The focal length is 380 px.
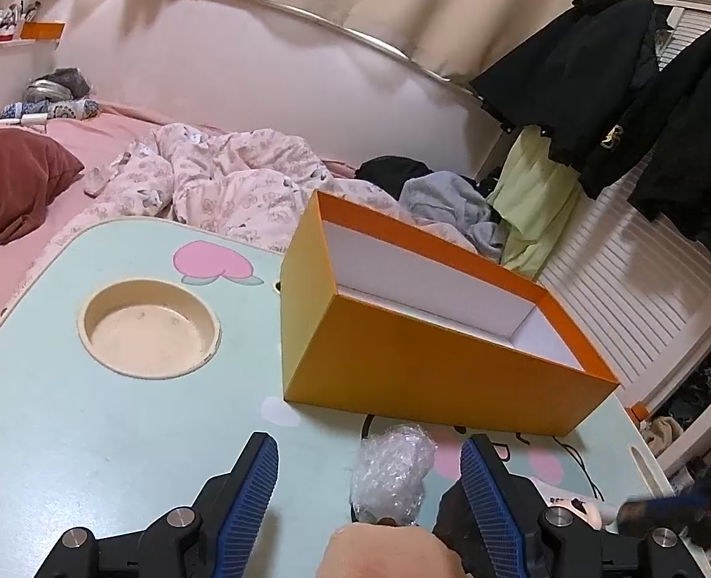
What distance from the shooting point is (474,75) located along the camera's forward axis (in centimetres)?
129.1

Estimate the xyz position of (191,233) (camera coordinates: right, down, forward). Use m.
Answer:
(-0.127, -0.047, 0.280)

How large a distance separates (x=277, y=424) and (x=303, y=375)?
26 mm

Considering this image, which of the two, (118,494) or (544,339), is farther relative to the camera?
(544,339)

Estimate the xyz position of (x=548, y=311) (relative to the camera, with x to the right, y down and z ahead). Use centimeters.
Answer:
(18.0, 1.7, 32.7)

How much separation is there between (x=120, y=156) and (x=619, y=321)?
1.293 m

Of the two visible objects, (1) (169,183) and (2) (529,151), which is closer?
(1) (169,183)

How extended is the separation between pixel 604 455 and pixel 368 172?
1267 mm

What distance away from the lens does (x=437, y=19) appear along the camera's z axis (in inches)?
45.23

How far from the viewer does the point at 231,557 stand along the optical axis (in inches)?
2.47

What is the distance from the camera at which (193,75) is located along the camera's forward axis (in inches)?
46.47

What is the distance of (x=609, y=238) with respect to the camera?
0.900 m

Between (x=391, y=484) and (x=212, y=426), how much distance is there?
80 mm

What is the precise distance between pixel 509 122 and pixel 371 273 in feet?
4.058

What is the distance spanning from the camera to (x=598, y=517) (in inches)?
5.91

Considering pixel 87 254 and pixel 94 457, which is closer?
pixel 94 457

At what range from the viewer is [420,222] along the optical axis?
1326 mm

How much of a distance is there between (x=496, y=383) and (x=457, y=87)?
4.856ft

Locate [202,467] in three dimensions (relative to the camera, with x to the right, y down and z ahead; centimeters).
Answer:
(-6.2, 6.8, 13.1)

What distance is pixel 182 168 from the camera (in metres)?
0.763

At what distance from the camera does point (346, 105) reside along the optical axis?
135.2 cm

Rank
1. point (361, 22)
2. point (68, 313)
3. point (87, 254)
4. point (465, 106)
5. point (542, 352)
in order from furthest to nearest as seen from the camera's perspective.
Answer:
1. point (465, 106)
2. point (361, 22)
3. point (542, 352)
4. point (87, 254)
5. point (68, 313)

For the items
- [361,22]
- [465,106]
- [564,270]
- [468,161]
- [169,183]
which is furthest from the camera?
[468,161]
